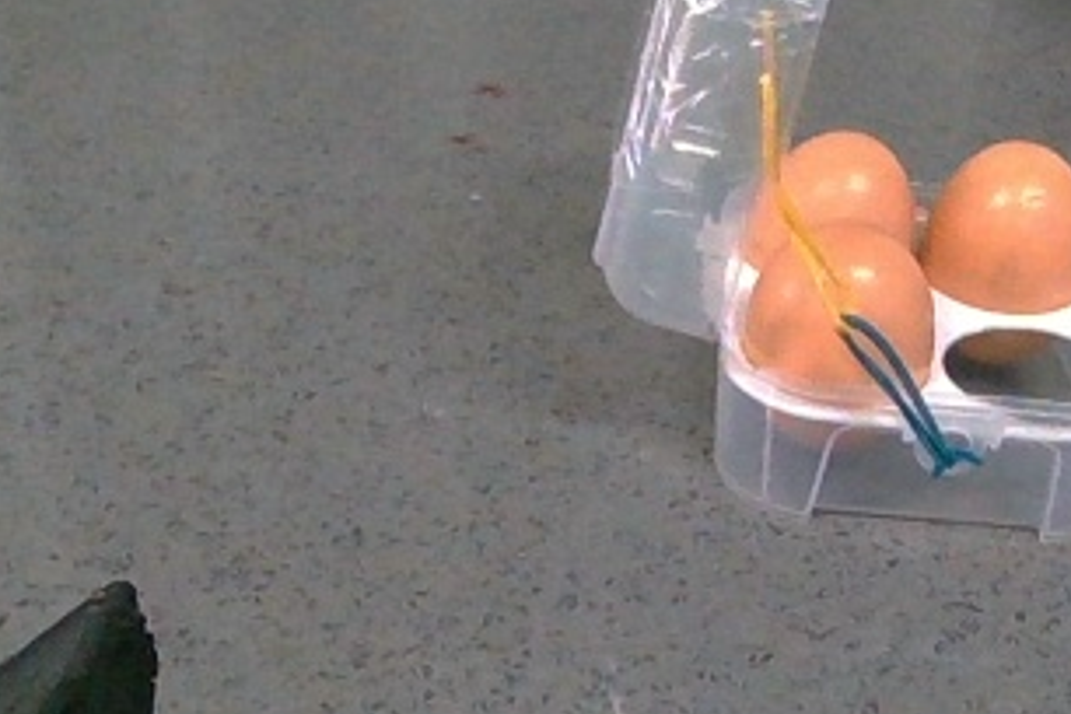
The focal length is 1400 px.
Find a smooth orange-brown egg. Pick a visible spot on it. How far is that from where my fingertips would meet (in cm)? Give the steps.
Where the fingertips would meet: at (718, 638), depth ≈ 10.2 cm
Smooth orange-brown egg: at (1013, 218), depth ≈ 33.1 cm
Forward = object depth − fingertip depth = 33.1 − 10.2 = 22.9 cm
Right of the fingertips ≈ 9.0 cm
Down from the fingertips ≈ -5.1 cm
Total distance = √(forward² + right² + down²) = √(22.9² + 9.0² + (-5.1)²) = 25.1 cm
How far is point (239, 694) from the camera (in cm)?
26.5
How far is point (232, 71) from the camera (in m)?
0.517
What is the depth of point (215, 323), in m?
0.373
